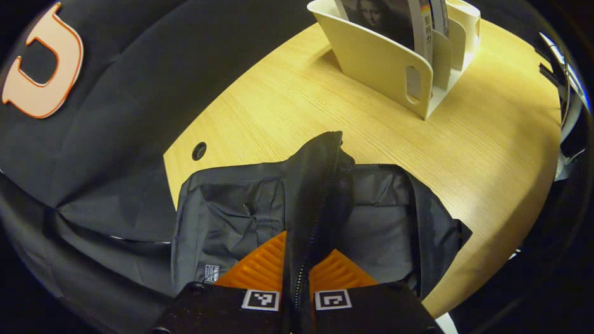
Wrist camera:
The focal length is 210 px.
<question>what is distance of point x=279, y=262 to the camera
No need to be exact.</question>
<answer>10 cm</answer>
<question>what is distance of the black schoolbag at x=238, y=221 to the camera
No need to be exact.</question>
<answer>31 cm</answer>
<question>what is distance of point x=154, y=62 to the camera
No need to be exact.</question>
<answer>33 cm</answer>
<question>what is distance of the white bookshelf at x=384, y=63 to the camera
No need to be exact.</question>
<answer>25 cm</answer>
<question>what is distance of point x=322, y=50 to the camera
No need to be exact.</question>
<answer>45 cm</answer>
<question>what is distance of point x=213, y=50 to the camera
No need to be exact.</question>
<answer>41 cm</answer>
